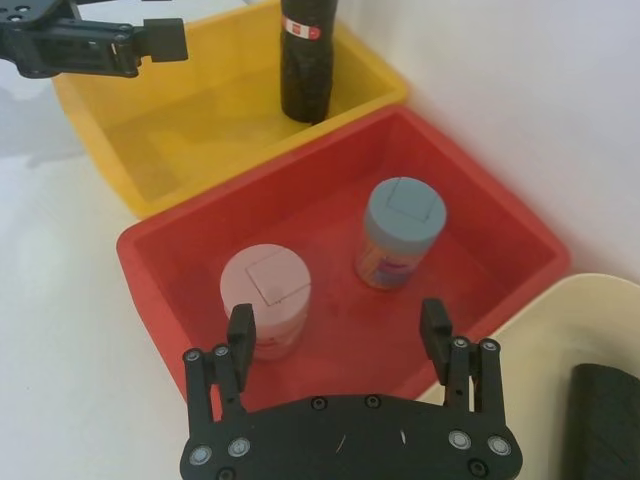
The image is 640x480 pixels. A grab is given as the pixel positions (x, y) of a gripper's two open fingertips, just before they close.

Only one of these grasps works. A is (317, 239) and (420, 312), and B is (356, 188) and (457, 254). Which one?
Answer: B

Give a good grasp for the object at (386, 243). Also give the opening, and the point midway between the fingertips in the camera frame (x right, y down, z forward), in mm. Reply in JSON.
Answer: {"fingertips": [[349, 211], [444, 255]], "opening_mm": 70, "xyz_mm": [51, -5, 269]}

